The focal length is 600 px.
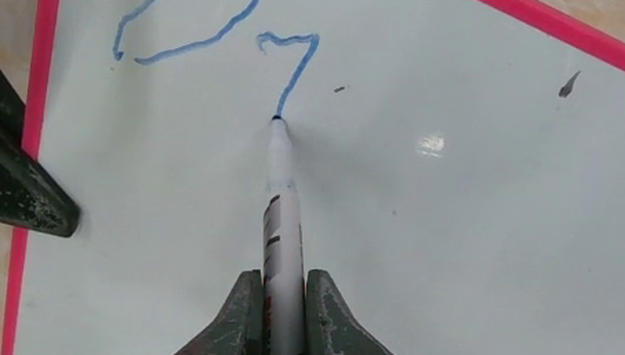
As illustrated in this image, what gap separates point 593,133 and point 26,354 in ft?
0.845

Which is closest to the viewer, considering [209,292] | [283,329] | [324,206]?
[283,329]

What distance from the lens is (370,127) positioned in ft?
0.582

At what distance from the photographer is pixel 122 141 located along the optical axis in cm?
19.3

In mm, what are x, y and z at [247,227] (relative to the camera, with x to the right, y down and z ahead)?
(-23, 17, 209)

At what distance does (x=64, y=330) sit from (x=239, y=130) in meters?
0.144

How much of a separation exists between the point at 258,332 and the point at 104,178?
0.412 feet

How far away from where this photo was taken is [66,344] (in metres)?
0.269

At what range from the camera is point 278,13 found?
0.528 feet

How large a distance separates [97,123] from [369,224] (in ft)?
0.308

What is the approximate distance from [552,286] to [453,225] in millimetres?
43

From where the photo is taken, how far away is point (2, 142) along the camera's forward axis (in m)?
0.193

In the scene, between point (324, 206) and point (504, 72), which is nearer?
point (504, 72)

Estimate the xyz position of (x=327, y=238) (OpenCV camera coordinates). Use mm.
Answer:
(5, 21, 205)

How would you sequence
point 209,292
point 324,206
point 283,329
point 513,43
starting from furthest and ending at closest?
point 209,292
point 324,206
point 513,43
point 283,329

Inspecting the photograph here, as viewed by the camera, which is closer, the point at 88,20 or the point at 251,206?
the point at 88,20

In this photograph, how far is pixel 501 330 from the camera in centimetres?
21.9

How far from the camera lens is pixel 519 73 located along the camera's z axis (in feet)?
0.529

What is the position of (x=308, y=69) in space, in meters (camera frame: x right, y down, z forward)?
(-0.001, -0.030, 0.169)

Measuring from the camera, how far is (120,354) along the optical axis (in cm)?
26.9

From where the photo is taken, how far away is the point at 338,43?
0.536 ft

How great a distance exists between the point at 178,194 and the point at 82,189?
3.5 cm

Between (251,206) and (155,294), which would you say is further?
(155,294)
